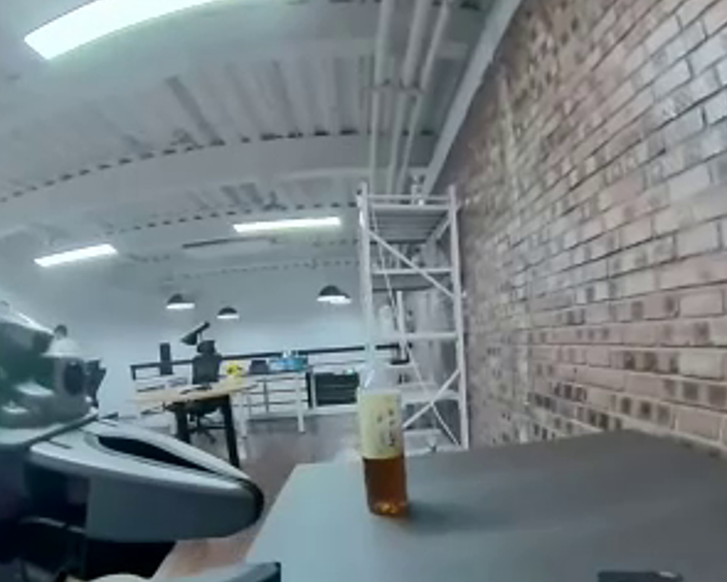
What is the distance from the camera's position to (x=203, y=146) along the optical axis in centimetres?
355.5

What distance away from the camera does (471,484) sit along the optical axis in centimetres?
51.3

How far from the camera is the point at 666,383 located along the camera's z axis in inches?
23.85

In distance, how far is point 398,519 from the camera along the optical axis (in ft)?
1.408

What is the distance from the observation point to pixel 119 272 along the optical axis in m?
4.971

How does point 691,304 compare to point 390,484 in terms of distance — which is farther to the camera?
point 691,304

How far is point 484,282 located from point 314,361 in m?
3.494

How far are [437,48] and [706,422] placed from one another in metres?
2.090

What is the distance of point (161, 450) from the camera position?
0.179 m

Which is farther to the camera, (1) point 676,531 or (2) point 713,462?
(2) point 713,462

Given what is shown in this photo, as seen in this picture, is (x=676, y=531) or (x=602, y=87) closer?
(x=676, y=531)

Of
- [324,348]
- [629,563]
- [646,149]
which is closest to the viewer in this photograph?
[629,563]

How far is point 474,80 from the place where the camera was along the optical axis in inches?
77.37

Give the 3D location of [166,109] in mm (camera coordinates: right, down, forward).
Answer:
(-1581, -1493, 2903)

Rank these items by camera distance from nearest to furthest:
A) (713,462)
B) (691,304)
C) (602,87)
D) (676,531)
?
(676,531)
(713,462)
(691,304)
(602,87)

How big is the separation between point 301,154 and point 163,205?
84.10 inches

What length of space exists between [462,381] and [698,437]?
1.737m

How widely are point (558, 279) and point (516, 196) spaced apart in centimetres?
48.9

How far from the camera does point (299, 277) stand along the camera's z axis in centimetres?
481.1

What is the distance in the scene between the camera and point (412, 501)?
1.573 feet

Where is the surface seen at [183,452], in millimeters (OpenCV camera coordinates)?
(-98, 80, 179)

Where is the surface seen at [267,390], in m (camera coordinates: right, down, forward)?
(-1.339, 1.310, 4.957)

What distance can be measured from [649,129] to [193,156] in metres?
3.761
